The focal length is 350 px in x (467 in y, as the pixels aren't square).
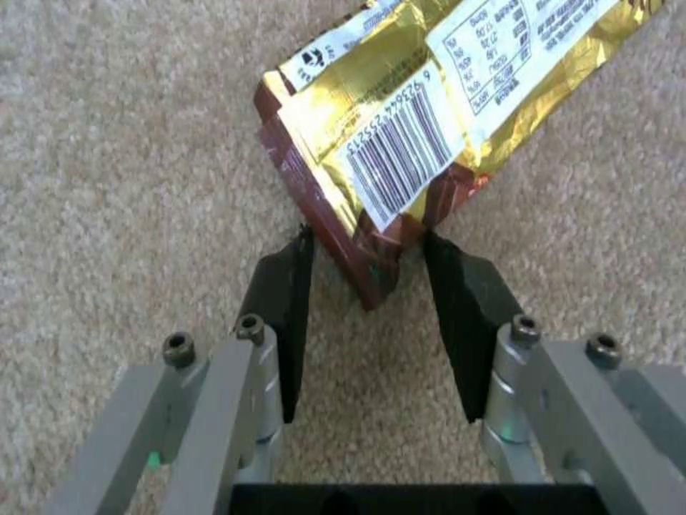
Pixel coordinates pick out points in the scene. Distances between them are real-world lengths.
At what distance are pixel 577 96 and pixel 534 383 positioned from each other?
4.53 inches

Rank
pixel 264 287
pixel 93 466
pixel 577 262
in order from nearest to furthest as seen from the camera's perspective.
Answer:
1. pixel 93 466
2. pixel 264 287
3. pixel 577 262

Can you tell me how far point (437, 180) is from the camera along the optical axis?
4.85 inches

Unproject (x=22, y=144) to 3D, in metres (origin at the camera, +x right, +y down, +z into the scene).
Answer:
(-0.112, -0.030, 0.121)

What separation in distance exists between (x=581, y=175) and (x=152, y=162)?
0.545 feet

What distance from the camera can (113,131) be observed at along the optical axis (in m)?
0.125

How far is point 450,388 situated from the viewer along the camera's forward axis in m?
0.128

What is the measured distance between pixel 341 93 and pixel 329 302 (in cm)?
5.4

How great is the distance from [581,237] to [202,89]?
0.153 meters

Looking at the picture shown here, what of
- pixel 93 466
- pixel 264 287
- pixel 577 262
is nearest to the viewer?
pixel 93 466

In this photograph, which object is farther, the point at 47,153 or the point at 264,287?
the point at 47,153

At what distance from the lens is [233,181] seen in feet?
0.419

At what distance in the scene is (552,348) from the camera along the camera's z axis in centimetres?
7.1

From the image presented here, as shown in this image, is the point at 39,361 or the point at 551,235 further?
the point at 551,235

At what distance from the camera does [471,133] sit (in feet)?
0.411

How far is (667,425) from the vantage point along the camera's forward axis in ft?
0.218

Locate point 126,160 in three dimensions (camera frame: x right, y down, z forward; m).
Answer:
(-0.078, -0.026, 0.125)

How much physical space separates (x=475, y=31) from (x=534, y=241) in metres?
0.063

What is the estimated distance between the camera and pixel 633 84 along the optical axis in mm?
147

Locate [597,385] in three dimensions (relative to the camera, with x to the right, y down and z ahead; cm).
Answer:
(4.7, 1.7, 6.4)

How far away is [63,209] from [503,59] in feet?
0.529

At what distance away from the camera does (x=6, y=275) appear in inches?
4.62

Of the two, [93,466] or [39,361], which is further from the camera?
[39,361]
